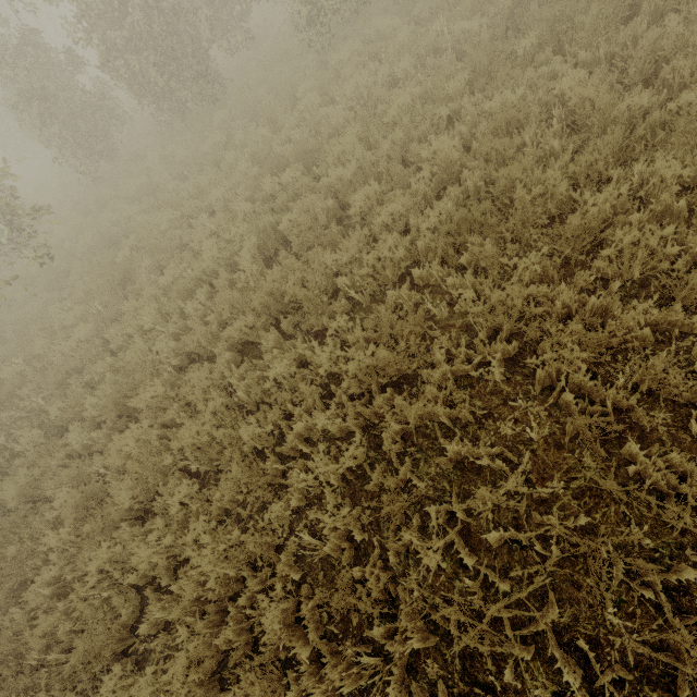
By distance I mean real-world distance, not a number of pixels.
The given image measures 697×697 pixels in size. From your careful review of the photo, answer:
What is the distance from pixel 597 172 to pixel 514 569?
4347mm

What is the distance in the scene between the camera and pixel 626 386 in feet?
10.7

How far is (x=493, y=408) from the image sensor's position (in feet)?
12.1

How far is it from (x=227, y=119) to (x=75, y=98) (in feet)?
19.8

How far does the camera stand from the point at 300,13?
370 inches

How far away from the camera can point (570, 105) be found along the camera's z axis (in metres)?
4.46

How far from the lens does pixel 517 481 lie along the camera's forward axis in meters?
3.25

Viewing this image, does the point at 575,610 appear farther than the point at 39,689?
No

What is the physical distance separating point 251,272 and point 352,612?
5.23 m

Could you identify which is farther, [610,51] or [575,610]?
[610,51]

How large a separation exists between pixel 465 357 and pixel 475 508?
1.63 metres

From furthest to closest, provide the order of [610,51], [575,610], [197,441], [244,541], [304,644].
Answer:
[610,51] > [197,441] > [244,541] > [304,644] > [575,610]

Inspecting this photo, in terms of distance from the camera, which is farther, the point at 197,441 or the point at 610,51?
the point at 610,51

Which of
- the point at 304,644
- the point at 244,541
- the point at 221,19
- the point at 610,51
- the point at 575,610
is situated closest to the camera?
the point at 575,610

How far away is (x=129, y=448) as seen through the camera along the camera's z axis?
5020mm

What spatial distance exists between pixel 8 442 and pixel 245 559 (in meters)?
6.49

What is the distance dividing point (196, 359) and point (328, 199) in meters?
3.73

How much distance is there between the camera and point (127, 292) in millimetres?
8453

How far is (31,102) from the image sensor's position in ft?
35.9

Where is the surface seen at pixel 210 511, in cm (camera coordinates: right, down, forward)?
(-179, 212, 453)

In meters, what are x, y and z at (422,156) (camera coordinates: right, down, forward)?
(1.23, -3.21, 5.82)

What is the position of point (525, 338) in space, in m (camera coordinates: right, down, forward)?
(1.95, -0.11, 3.83)

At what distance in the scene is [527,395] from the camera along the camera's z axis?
3.62 m
